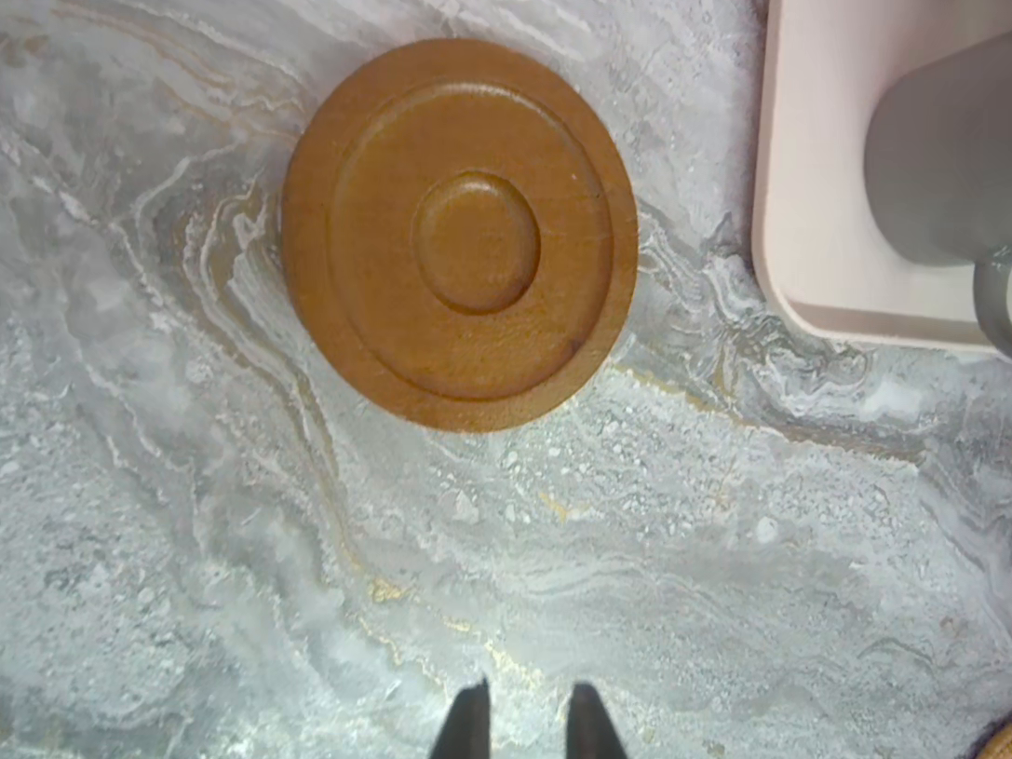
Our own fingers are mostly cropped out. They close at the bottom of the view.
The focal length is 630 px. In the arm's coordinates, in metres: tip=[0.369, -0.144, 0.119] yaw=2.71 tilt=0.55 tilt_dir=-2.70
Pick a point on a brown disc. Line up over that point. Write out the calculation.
Brown disc: at (459, 235)
Going straight down, the gripper lands at: (393, 516)
Error right in the picture ≈ 0.019 m
Error up in the picture ≈ 0.081 m
Picture right, in the arm's axes = (cos(yaw), sin(yaw)) = (cos(2.71), sin(2.71)) = (-0.908, 0.418)
Picture up, in the arm's axes = (-sin(yaw), cos(yaw)) = (-0.418, -0.908)
Move = error right × picture right + error up × picture up = 0.019 × (-0.908, 0.418) + 0.081 × (-0.418, -0.908) = (-0.051, -0.066) m
New position = tip + move = (0.369, -0.144) + (-0.051, -0.066) = (0.318, -0.210) m
Length of the move = √((-0.051)² + (-0.066)²) = 0.083 m
Lined up before the move (within 0.02 m)? 0.083 ≥ 0.02, so no
